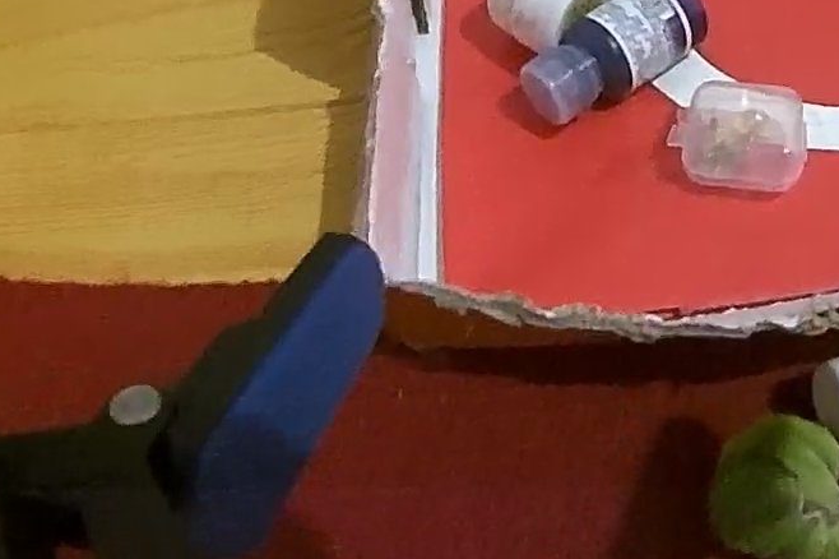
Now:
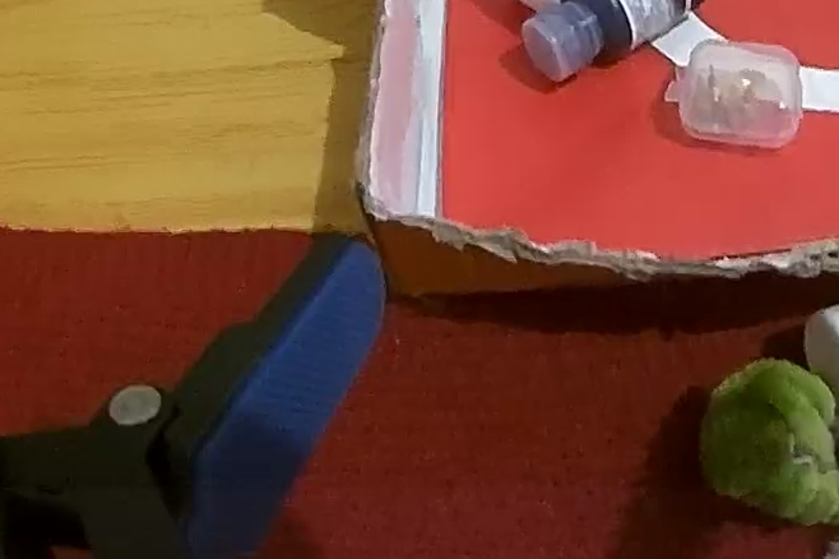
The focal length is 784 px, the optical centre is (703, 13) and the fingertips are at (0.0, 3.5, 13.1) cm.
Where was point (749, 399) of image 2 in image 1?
[758, 454]
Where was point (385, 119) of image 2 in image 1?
[383, 174]
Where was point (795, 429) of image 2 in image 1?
[804, 484]
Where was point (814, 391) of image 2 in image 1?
[822, 445]
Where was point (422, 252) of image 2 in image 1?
[424, 315]
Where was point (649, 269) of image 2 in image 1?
[655, 333]
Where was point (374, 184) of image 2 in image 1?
[373, 241]
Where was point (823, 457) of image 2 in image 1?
[832, 510]
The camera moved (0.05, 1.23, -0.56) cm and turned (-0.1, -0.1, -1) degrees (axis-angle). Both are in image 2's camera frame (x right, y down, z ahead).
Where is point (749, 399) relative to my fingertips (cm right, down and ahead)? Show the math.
In image 1: (758, 454)
Lens distortion: too large to triangulate
Depth ~ 16.1 cm
Right of the camera ~ 1.1 cm
Down from the camera ~ 8.7 cm
From the fingertips = (right, down, depth) - fingertips = (1.1, 8.7, 16.1) - (0.0, 3.5, 13.1) = (1.1, 5.2, 3.0) cm
If I closed now, would that point be between the fingertips? no
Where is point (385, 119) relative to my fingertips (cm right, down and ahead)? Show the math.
In image 1: (383, 174)
Lens distortion: too large to triangulate
Depth ~ 18.3 cm
Right of the camera ~ -7.9 cm
Down from the camera ~ 2.6 cm
From the fingertips = (right, down, depth) - fingertips = (-7.9, 2.6, 18.3) - (0.0, 3.5, 13.1) = (-7.9, -0.9, 5.2) cm
If I closed now, would that point be between the fingertips? no
